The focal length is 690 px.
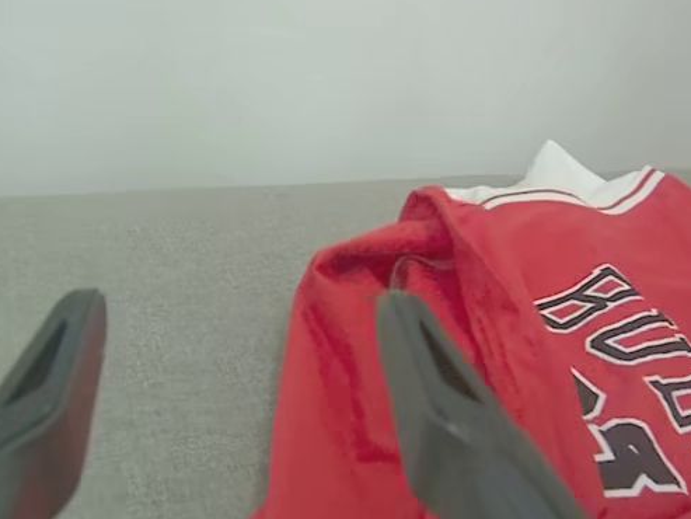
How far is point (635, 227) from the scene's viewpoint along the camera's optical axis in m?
0.431

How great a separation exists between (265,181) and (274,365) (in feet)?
1.264

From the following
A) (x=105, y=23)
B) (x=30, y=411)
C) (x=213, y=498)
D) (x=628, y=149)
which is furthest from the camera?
(x=628, y=149)

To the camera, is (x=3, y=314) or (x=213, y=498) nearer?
(x=213, y=498)

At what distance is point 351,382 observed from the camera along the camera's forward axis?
0.263 metres

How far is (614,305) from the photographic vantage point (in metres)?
0.355

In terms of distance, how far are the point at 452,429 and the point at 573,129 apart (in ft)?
2.452

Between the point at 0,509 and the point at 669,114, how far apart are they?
872 mm

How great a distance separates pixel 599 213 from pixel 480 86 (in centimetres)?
30.3

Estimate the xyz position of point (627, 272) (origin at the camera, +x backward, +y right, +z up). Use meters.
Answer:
(-0.380, 0.141, -0.007)

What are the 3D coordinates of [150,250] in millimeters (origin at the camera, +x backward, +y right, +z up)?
(-347, -102, 4)

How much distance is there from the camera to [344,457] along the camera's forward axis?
0.238m

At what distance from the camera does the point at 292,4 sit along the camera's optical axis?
57.2 centimetres

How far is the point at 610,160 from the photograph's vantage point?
816 millimetres

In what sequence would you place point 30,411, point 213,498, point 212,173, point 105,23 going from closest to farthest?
point 30,411 → point 213,498 → point 105,23 → point 212,173

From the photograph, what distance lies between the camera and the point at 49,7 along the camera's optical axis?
0.485 metres

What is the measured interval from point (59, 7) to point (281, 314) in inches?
13.26

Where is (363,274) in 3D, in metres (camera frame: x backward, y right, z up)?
(-0.301, 0.007, -0.006)

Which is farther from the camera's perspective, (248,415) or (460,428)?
(248,415)

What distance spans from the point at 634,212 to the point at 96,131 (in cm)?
40.3

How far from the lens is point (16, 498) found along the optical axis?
6.9 centimetres

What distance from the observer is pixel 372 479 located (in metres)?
0.236
